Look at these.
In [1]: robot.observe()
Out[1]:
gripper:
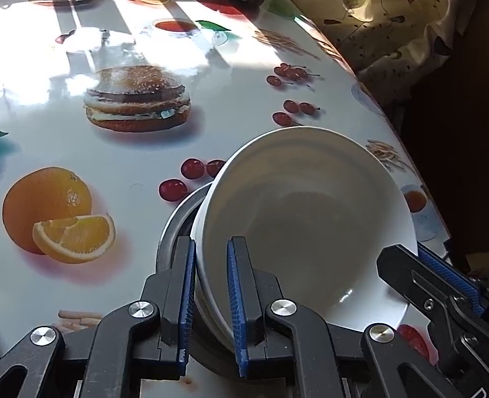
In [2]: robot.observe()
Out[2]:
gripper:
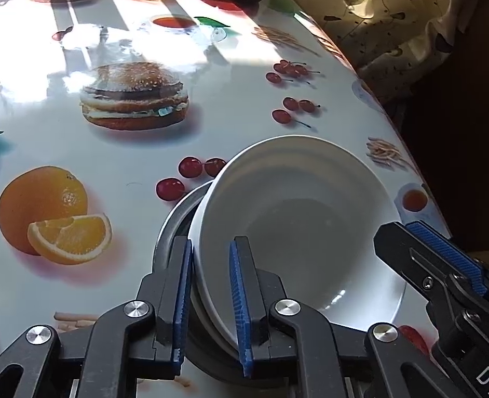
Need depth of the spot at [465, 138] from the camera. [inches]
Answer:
Around 31.2 inches.
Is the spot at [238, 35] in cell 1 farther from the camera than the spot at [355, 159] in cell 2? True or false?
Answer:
True.
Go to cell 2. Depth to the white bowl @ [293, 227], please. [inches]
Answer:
Around 6.5 inches.
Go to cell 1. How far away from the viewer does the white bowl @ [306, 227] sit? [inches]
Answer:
Around 6.8 inches.
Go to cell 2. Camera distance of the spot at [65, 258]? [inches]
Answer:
Around 6.7 inches.
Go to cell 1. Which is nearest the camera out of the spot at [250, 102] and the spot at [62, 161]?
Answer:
The spot at [62, 161].
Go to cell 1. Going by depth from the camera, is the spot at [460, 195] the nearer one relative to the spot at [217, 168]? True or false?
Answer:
False.
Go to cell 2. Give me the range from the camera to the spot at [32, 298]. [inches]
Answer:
Around 5.9 inches.
